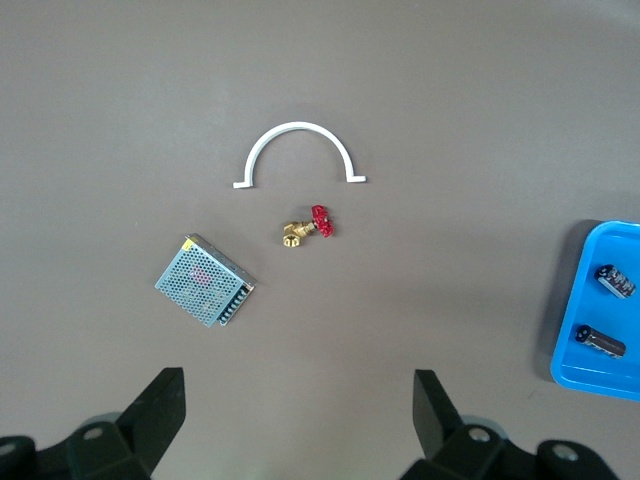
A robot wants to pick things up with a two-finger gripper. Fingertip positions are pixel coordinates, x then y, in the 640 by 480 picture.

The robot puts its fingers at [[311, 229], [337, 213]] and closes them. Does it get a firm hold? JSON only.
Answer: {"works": true}

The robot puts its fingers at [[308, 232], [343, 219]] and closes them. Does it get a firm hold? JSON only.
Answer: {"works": true}

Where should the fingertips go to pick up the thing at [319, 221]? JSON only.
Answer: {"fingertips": [[311, 224], [334, 214]]}

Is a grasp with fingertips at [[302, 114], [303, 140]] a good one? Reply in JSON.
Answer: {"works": true}

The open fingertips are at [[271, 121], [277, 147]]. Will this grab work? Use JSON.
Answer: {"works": true}

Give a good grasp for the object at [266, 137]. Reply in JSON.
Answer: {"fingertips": [[295, 117], [297, 137]]}

